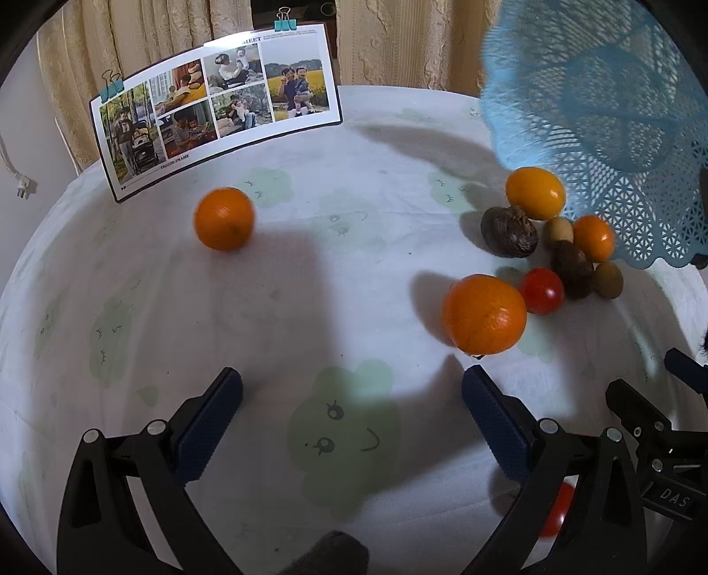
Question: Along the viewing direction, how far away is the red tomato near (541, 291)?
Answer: ~4.6 inches.

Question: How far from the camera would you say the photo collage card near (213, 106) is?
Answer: ~8.5 inches.

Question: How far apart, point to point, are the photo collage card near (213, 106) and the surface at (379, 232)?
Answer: ~9.4 inches.

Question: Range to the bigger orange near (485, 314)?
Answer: ~3.8 inches.

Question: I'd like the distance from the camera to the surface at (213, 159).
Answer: ~9.7 inches.

